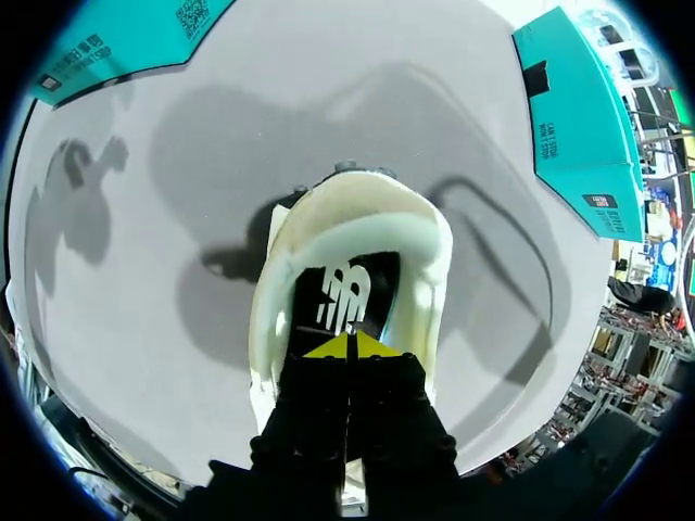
How far away does the spot at pixel 453,328 sit from the point where this was shot in mm? -> roughly 202 millimeters
How far from the camera would you say the spot at pixel 462,68 is in mm? -> roughly 175 millimeters
Now determine: the spot at pixel 480,232 or the spot at pixel 206,194, which is farther from the camera? -> the spot at pixel 480,232
From this vantage point, how far off is the spot at pixel 186,173 in mm? -> roughly 135 millimeters
How far does the spot at pixel 267,75 lie from the point of view of this shot in mm? -> roughly 139 millimeters
How far from the spot at pixel 176,328 is the spot at pixel 480,232 in mm? -> roughly 288 millimeters
Determine whether the spot at pixel 176,328 is positioned at a distance of less than 240 millimeters from the camera. True or false? -> true
Please estimate how far the spot at pixel 267,75 lies from the spot at pixel 462,68. [mm] -> roughly 203 millimeters
